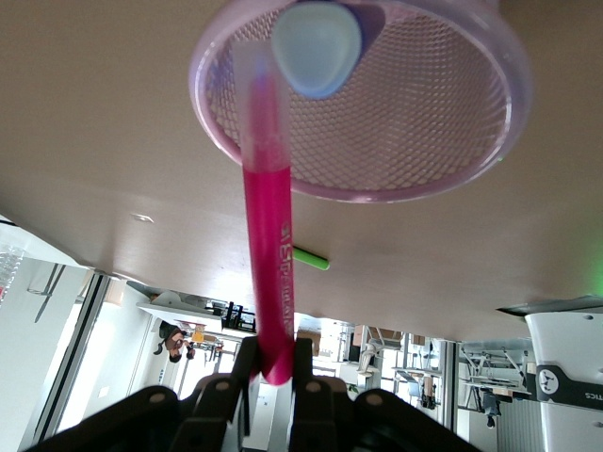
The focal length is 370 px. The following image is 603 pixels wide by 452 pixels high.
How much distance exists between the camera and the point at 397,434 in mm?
96

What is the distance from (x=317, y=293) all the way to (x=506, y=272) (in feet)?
1.381

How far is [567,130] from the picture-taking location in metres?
0.221

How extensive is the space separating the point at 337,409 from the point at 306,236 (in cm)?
36.7

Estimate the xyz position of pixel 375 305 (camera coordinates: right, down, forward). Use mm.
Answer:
(164, 179, 833)

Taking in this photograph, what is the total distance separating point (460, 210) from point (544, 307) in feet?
1.288

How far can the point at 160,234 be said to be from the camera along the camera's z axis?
0.575m

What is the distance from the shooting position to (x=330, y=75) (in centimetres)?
8.6

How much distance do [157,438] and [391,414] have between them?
0.067m

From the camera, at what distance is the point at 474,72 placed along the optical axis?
0.121 m

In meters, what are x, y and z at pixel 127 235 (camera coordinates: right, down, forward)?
(-0.301, 0.014, 0.620)

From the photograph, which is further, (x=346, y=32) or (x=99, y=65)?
(x=99, y=65)

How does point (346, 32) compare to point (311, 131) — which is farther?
point (311, 131)

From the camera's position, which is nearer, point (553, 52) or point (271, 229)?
point (271, 229)

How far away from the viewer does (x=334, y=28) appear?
8.1 cm

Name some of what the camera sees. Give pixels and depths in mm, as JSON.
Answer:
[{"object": "purple pen", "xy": [269, 226], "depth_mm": 107}, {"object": "magenta-pink pen", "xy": [269, 246], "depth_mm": 111}]

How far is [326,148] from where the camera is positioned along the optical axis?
14.9 centimetres

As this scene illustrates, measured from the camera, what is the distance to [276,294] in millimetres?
119
